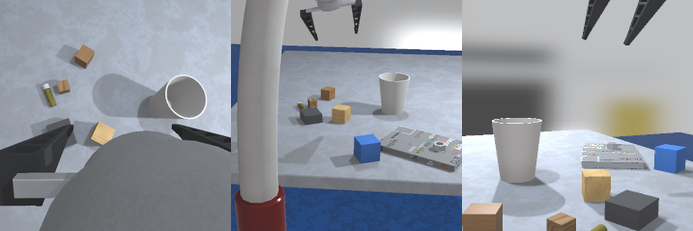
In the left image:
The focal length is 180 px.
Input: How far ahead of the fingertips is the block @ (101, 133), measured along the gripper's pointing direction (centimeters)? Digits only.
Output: 17.3
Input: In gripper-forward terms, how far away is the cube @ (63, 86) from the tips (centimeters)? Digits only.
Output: 21.1
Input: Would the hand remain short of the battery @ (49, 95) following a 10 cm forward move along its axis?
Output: yep
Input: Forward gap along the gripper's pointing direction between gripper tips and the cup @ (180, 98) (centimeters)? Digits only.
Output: 23.3
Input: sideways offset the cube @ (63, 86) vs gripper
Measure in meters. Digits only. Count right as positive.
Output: -0.105
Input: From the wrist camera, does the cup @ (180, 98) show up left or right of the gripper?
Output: right
